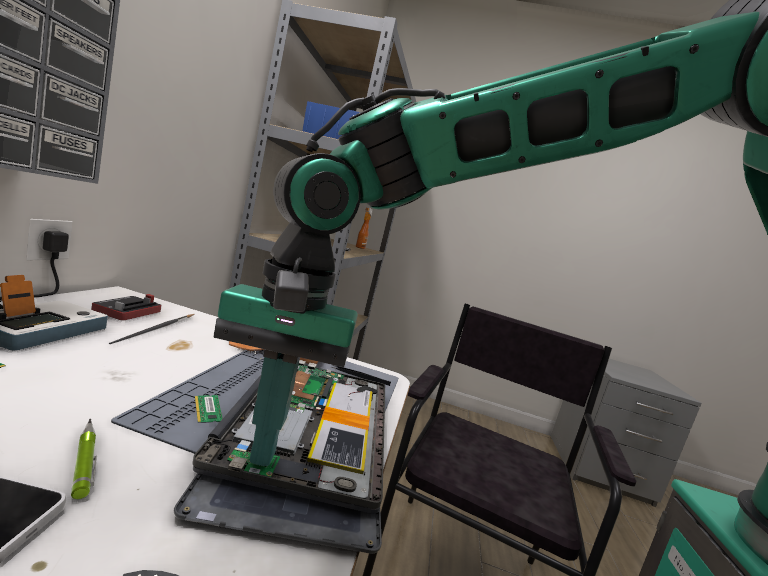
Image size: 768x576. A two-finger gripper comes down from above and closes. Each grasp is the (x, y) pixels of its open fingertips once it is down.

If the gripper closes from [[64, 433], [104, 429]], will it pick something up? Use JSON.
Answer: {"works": false, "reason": "off_balance"}

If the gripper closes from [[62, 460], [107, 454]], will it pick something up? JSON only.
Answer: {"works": true}

